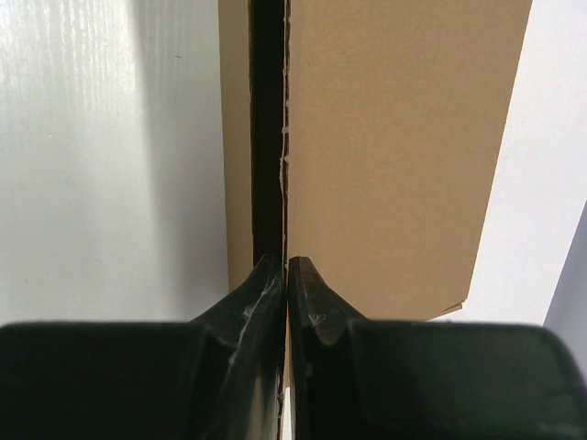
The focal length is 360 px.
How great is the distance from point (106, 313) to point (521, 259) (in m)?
0.45

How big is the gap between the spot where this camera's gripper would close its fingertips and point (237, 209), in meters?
0.09

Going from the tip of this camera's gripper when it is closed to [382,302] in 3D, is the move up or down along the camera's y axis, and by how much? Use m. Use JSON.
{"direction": "down", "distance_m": 0.051}

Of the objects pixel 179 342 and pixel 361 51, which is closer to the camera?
pixel 179 342

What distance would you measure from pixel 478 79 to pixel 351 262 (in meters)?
0.18

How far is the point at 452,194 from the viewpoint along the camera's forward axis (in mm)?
309

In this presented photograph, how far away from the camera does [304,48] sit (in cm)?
19.7

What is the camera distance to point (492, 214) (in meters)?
0.38

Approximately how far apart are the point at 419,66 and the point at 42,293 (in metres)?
0.28

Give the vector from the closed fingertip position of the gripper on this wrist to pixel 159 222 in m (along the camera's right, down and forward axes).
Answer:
(-0.080, -0.015, 0.074)

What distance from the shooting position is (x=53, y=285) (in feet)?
0.68

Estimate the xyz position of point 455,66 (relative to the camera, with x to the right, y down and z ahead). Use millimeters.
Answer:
(122, -112, 265)

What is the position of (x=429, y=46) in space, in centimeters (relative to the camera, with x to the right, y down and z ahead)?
(9.5, -11.8, 24.5)

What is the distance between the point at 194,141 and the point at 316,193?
0.267ft

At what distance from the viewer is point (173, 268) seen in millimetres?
237

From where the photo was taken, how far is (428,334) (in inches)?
1.29

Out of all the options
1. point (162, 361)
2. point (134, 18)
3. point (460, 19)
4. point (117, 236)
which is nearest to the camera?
point (162, 361)

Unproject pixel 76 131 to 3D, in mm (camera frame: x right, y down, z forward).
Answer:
(-114, -45, 189)

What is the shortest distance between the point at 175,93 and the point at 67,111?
0.06 metres

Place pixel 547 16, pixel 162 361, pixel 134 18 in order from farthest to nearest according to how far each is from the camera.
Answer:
pixel 547 16 > pixel 134 18 > pixel 162 361

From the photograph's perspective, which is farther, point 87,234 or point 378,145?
point 378,145

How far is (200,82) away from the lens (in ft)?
0.68

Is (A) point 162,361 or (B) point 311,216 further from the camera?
(B) point 311,216

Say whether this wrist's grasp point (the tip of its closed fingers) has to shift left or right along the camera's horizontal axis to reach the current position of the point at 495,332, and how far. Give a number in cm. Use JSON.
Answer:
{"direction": "right", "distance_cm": 2.1}

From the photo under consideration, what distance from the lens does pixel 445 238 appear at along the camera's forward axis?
322mm

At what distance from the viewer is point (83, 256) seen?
0.690 feet

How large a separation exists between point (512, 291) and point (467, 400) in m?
0.50
